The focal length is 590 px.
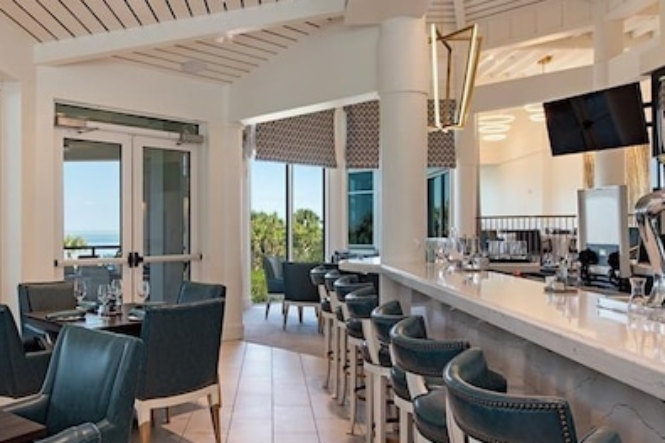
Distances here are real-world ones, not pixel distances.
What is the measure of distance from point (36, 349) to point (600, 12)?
759 centimetres

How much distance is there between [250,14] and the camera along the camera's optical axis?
4.86 metres

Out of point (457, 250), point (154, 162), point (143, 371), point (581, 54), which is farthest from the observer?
point (581, 54)

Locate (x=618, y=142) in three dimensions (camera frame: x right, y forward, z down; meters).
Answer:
(2.57, 5.78, -0.72)

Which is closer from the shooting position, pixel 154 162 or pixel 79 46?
pixel 79 46

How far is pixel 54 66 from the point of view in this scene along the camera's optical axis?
5.54 meters

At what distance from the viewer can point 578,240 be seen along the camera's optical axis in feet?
12.7

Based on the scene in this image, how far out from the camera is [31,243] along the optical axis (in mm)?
5296

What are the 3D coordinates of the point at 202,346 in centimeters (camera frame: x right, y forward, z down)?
(-83, 371, 79)

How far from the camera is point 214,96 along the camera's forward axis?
7.10 metres

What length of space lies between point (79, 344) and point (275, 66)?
188 inches

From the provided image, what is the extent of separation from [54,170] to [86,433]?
5.06 meters

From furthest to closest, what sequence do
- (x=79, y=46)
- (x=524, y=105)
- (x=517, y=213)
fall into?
1. (x=517, y=213)
2. (x=524, y=105)
3. (x=79, y=46)

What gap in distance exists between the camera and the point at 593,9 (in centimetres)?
811

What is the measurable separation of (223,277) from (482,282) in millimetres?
4506

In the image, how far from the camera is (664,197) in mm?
2125

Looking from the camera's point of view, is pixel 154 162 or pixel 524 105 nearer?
pixel 154 162

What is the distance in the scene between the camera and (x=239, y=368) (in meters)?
5.79

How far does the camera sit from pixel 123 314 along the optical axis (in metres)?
4.07

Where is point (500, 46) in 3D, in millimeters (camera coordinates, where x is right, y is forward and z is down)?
(2323, 8718, -2461)

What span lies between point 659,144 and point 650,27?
221 inches

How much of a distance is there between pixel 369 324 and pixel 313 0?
2.78 meters

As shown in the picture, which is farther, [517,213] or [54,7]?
[517,213]
